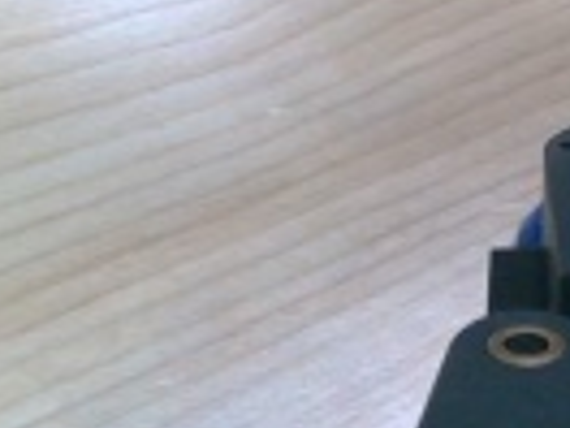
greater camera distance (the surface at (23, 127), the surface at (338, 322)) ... The surface at (23, 127)
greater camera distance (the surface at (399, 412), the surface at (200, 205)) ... The surface at (200, 205)
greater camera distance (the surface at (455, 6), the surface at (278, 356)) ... The surface at (455, 6)
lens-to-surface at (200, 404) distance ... 14.2 centimeters
